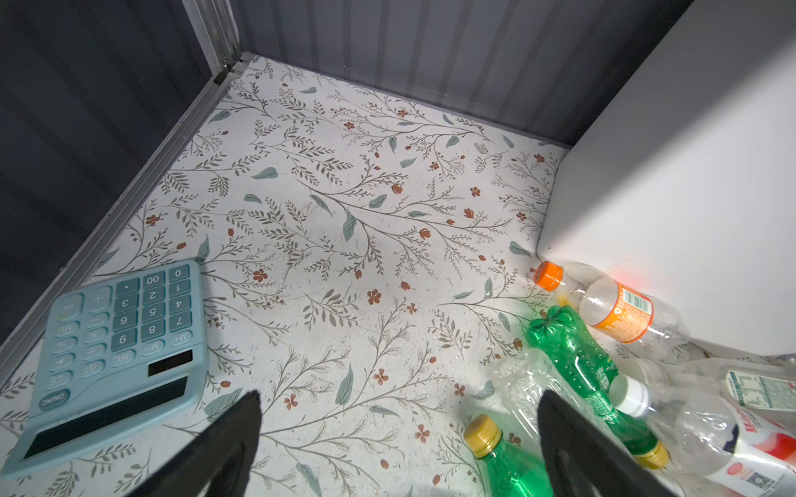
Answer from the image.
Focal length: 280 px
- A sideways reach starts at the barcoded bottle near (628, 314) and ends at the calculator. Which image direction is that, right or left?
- left
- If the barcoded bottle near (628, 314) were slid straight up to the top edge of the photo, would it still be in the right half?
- yes
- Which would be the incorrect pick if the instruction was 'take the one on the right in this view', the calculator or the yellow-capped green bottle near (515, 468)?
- the calculator
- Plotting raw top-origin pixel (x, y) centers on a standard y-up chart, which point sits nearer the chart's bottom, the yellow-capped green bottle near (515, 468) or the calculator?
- the calculator
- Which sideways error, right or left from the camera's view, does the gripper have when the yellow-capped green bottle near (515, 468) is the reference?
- left
